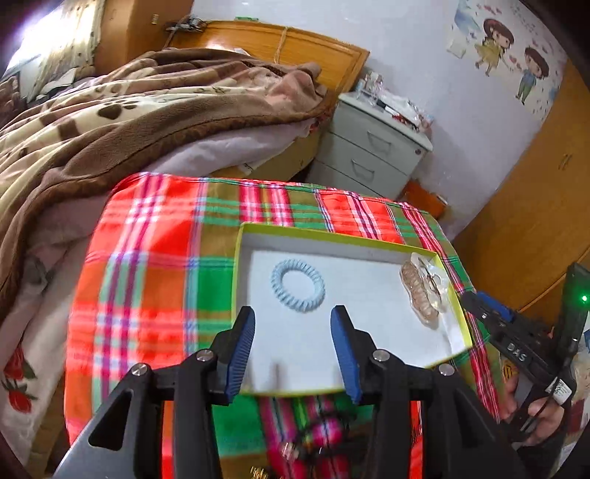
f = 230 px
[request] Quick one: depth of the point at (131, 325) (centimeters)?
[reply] roughly 14.6 centimeters
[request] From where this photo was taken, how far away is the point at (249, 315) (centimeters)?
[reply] roughly 11.2 centimeters
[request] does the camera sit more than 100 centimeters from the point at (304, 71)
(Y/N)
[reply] N
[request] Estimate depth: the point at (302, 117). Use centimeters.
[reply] roughly 55.6 centimeters
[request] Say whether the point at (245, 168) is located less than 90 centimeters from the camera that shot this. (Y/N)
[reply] Y
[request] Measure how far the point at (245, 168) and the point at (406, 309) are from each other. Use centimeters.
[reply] roughly 47.4 centimeters
